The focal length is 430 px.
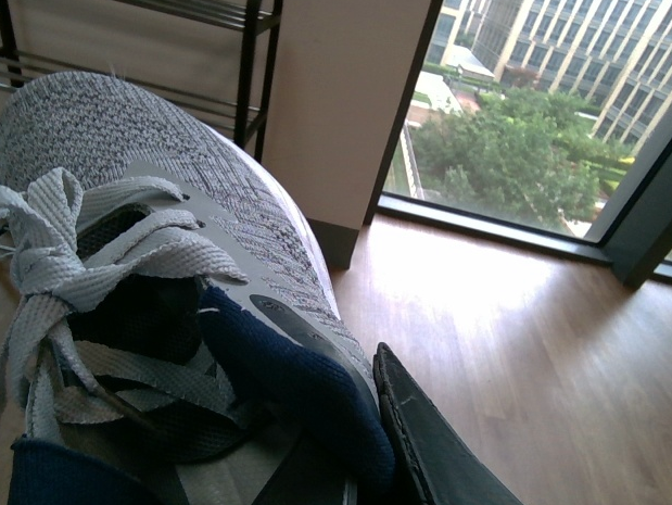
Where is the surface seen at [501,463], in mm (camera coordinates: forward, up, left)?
(732, -362, -283)

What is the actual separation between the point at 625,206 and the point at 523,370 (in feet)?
2.349

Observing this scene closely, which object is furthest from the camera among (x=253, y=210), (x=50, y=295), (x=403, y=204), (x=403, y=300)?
(x=403, y=204)

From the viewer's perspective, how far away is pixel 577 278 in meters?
1.330

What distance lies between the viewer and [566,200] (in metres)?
1.344

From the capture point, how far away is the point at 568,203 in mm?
1350

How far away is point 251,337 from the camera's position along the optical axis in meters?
0.073

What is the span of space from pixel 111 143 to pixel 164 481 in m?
0.109

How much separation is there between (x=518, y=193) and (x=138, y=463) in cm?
139.6

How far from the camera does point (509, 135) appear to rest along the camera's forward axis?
1239mm

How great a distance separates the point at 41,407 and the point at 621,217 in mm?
1551

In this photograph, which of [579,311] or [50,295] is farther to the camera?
[579,311]

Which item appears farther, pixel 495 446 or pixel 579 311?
pixel 579 311

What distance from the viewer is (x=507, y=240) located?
1364 millimetres

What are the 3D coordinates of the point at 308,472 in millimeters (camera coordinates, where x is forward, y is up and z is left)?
(61, -31, 4)

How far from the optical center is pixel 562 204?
135.3cm

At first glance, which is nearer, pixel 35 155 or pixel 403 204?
pixel 35 155

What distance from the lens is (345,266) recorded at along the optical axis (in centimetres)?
107.1

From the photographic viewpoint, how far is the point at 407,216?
1344 millimetres

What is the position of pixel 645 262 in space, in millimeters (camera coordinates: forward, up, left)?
(1272, -29, -913)

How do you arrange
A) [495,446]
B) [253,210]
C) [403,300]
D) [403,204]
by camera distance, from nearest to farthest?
[253,210], [495,446], [403,300], [403,204]

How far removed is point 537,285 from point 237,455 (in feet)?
4.234

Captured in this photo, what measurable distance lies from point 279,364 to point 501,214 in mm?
1414
